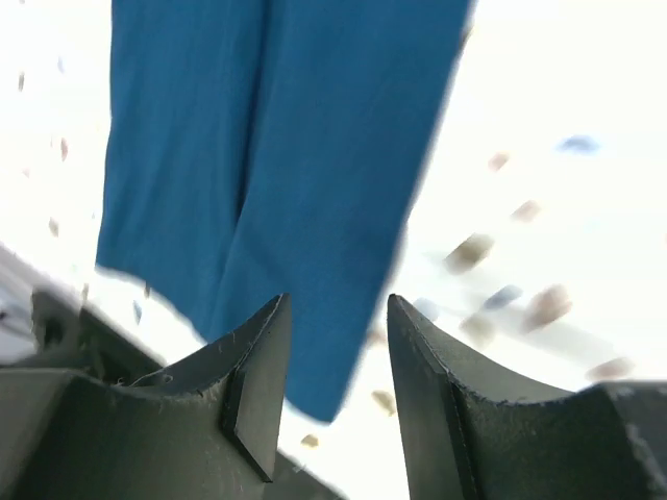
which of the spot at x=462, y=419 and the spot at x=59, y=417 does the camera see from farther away The spot at x=462, y=419
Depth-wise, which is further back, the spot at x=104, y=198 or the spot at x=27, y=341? The spot at x=27, y=341
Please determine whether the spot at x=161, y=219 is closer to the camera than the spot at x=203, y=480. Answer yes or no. No
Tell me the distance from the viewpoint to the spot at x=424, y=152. 18.1cm
